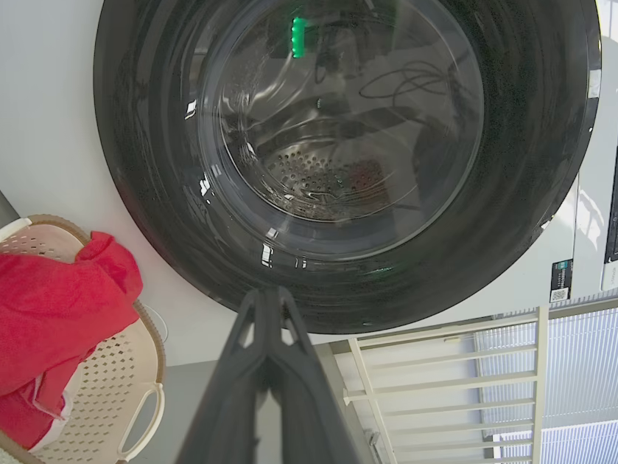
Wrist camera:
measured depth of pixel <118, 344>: 47.3 centimetres
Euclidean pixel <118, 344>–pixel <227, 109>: 34.8 centimetres
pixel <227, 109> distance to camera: 37.5 centimetres
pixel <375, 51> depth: 34.1 centimetres
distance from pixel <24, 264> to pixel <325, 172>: 33.6 centimetres
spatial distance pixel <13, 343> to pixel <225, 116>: 29.2 centimetres
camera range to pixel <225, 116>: 37.7 centimetres
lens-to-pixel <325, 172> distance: 40.9 centimetres
